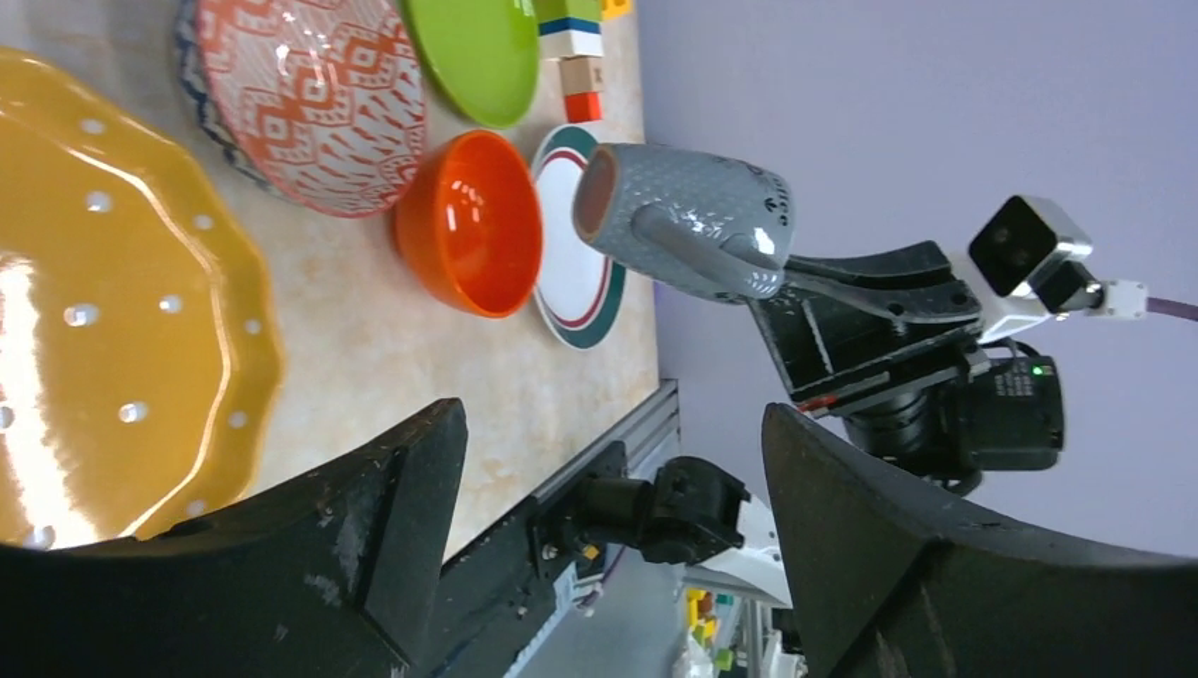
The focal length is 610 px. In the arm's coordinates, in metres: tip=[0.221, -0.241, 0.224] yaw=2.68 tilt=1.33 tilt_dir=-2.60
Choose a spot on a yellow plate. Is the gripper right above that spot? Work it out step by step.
Yellow plate: pixel (139, 345)
Where the gripper would land: (133, 407)
Gap right in the image ~ 0.000 m
Gap up in the image ~ 0.025 m
Image right, in the arm's axes = (cos(yaw), sin(yaw)) = (cos(2.68), sin(2.68)) = (-0.895, 0.445)
Image up, in the arm's axes = (-sin(yaw), cos(yaw)) = (-0.445, -0.895)
Move = gap right * image right + gap up * image up = 0.000 * (-0.895, 0.445) + 0.025 * (-0.445, -0.895) = (-0.011, -0.022) m
New position = tip + move = (0.221, -0.241) + (-0.011, -0.022) = (0.210, -0.263) m
Length of the move = sqrt((-0.011)**2 + (-0.022)**2) = 0.025 m
Lined up (within 0.02 m)? 0.025 >= 0.02, so no
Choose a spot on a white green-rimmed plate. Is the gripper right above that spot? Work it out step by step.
White green-rimmed plate: pixel (579, 283)
Where the gripper would land: (133, 407)
Gap right in the image ~ 0.373 m
Gap up in the image ~ 0.113 m
Image right, in the arm's axes = (cos(yaw), sin(yaw)) = (cos(2.68), sin(2.68)) = (-0.895, 0.445)
Image up, in the arm's axes = (-sin(yaw), cos(yaw)) = (-0.445, -0.895)
Move = gap right * image right + gap up * image up = 0.373 * (-0.895, 0.445) + 0.113 * (-0.445, -0.895) = (-0.384, 0.065) m
New position = tip + move = (0.221, -0.241) + (-0.384, 0.065) = (-0.163, -0.176) m
Length of the move = sqrt((-0.384)**2 + 0.065**2) = 0.389 m
Lined up (within 0.02 m)? 0.389 >= 0.02, so no
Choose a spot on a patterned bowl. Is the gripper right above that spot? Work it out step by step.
Patterned bowl: pixel (310, 67)
Where the gripper would land: (133, 407)
Gap right in the image ~ 0.058 m
Gap up in the image ~ 0.165 m
Image right, in the arm's axes = (cos(yaw), sin(yaw)) = (cos(2.68), sin(2.68)) = (-0.895, 0.445)
Image up, in the arm's axes = (-sin(yaw), cos(yaw)) = (-0.445, -0.895)
Move = gap right * image right + gap up * image up = 0.058 * (-0.895, 0.445) + 0.165 * (-0.445, -0.895) = (-0.125, -0.122) m
New position = tip + move = (0.221, -0.241) + (-0.125, -0.122) = (0.096, -0.363) m
Length of the move = sqrt((-0.125)**2 + (-0.122)**2) = 0.175 m
Lined up (within 0.02 m)? 0.175 >= 0.02, so no
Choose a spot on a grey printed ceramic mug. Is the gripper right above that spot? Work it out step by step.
Grey printed ceramic mug: pixel (684, 212)
Where the gripper would land: (133, 407)
Gap right in the image ~ 0.103 m
Gap up in the image ~ 0.083 m
Image right, in the arm's axes = (cos(yaw), sin(yaw)) = (cos(2.68), sin(2.68)) = (-0.895, 0.445)
Image up, in the arm's axes = (-sin(yaw), cos(yaw)) = (-0.445, -0.895)
Move = gap right * image right + gap up * image up = 0.103 * (-0.895, 0.445) + 0.083 * (-0.445, -0.895) = (-0.129, -0.028) m
New position = tip + move = (0.221, -0.241) + (-0.129, -0.028) = (0.092, -0.269) m
Length of the move = sqrt((-0.129)**2 + (-0.028)**2) = 0.132 m
Lined up (within 0.02 m)? 0.132 >= 0.02, so no
